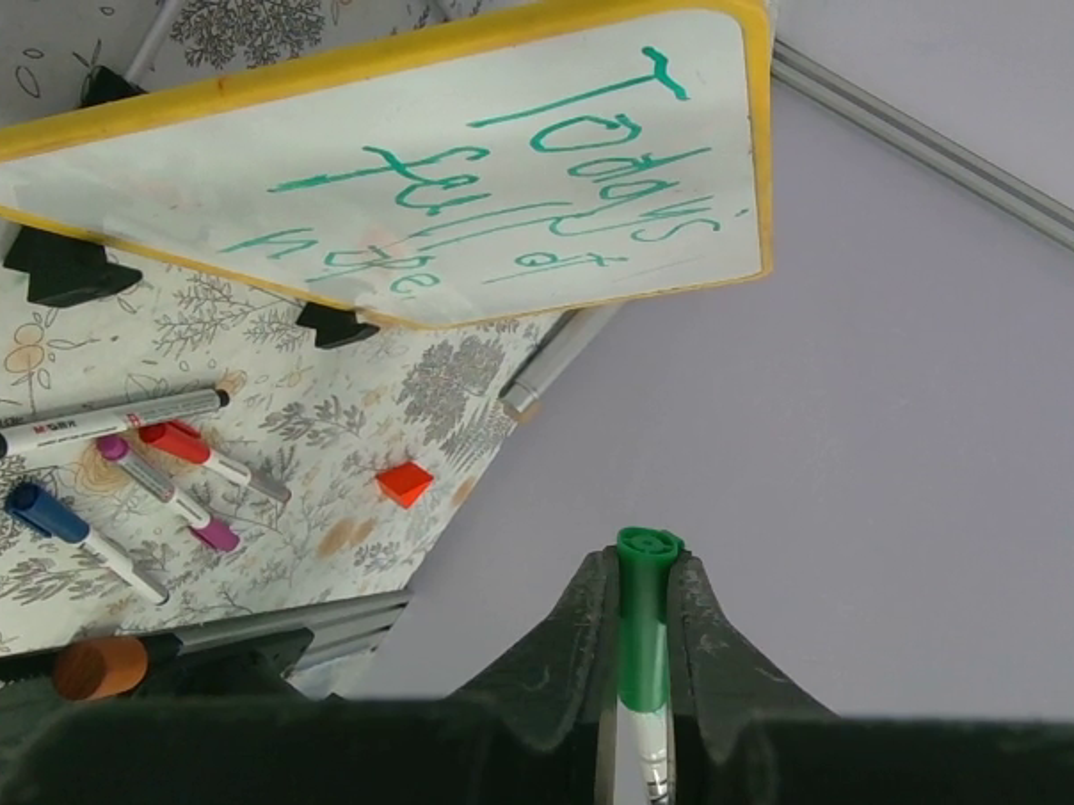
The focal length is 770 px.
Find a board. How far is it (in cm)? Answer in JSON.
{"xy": [493, 167], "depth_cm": 22.6}
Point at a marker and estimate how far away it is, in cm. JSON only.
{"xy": [205, 525], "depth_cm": 40.2}
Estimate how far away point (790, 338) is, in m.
0.845
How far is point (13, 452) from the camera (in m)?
0.270
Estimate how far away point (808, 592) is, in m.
0.815
